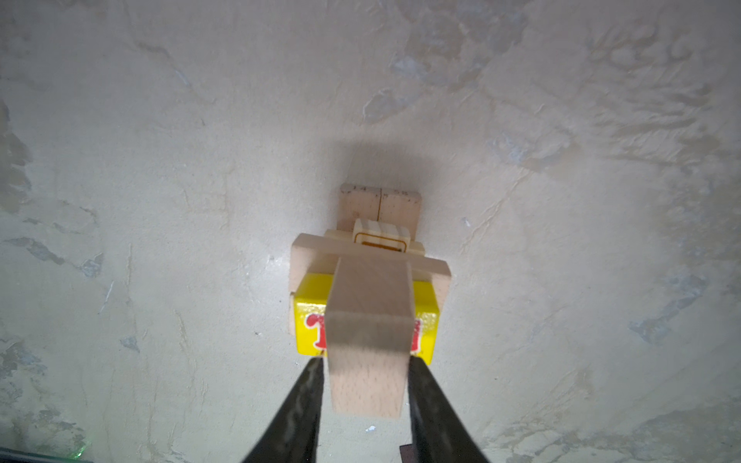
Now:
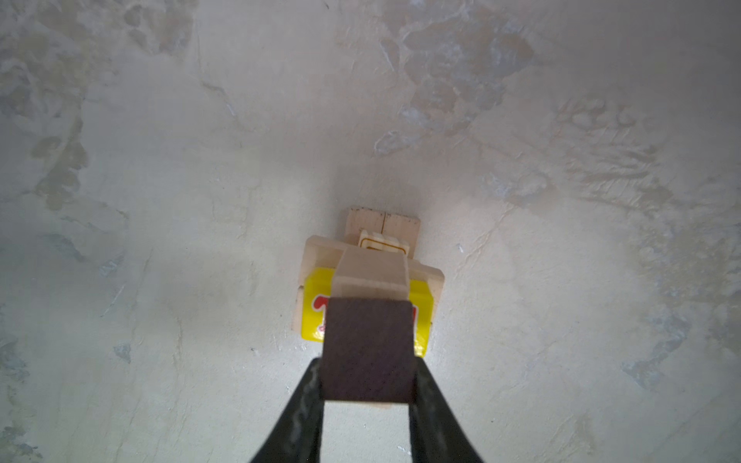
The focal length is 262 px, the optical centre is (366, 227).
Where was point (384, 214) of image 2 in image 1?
[380, 195]
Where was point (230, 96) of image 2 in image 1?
[177, 58]
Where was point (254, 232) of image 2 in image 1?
[238, 221]
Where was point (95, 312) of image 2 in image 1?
[91, 310]
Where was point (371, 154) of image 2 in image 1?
[360, 121]
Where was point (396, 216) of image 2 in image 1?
[394, 195]
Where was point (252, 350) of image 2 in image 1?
[257, 333]
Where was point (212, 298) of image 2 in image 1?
[206, 290]
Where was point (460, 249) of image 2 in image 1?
[466, 223]
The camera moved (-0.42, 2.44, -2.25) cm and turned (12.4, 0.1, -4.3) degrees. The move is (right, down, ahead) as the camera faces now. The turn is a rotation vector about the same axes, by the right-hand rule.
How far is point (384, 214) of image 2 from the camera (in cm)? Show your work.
Same point in image 1: (380, 195)
Lens distortion: small
Corrected for the turn = (380, 195) rotated by (-12.4, -0.1, 4.3) degrees = (380, 253)
Parallax in y = 253 - 214 = 39 px
Pixels from centre = 253 - 227 = 26 px
Depth = (focal length × move down - pixels from centre × move ahead) / parallax = (262 × 2.44 - 26 × (-2.25)) / 39 = (639.28 - (-58.5)) / 39 = 697.78 / 39 = 17.9 cm
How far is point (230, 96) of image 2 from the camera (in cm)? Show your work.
Same point in image 1: (177, 58)
Lens distortion: small, but non-square pixels can throw off triangulation
Depth by eye ≈ 18.6 cm
